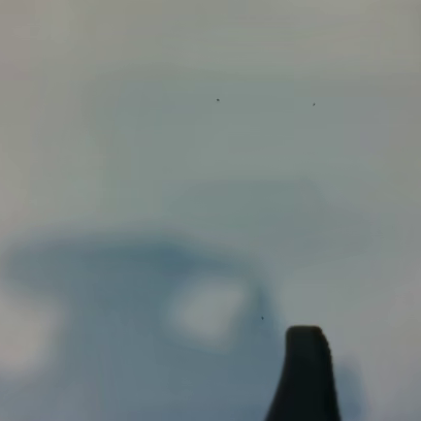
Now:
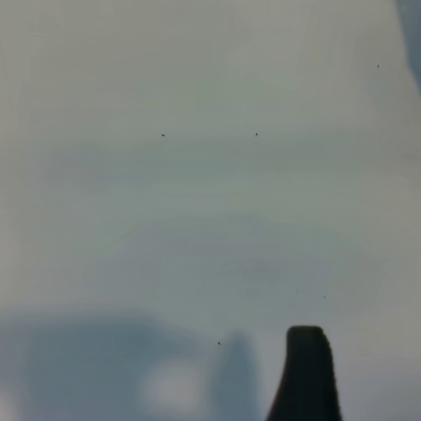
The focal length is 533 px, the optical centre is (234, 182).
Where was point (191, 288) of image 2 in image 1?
[224, 280]
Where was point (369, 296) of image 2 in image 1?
[405, 305]
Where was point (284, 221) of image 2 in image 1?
[323, 219]
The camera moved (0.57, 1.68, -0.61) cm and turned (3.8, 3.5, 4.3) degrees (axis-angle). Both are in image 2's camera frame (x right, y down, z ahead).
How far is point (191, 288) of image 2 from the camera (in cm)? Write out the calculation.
Same point in image 1: (224, 280)
Lens distortion: small
With the camera's turn undone = (224, 280) rotated by (-3.8, -3.5, -4.3) degrees = (200, 319)
Disparity in y = 319 - 288 = 31 px
Pixels from centre = 319 - 182 = 137 px
Depth = (focal length · move down - pixels from centre · move ahead) / disparity = (533 · 1.68 - 137 · (-0.61)) / 31 = (895.44 - (-83.57)) / 31 = 979.01 / 31 = 31.6 cm
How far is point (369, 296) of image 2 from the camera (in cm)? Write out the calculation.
Same point in image 1: (405, 305)
Lens distortion: small
With the camera's turn undone = (405, 305) rotated by (-3.8, -3.5, -4.3) degrees = (382, 328)
Disparity in y = 328 - 296 = 32 px
Pixels from centre = 328 - 182 = 146 px
Depth = (focal length · move down - pixels from centre · move ahead) / disparity = (533 · 1.68 - 146 · (-0.61)) / 32 = (895.44 - (-89.06)) / 32 = 984.5 / 32 = 30.8 cm
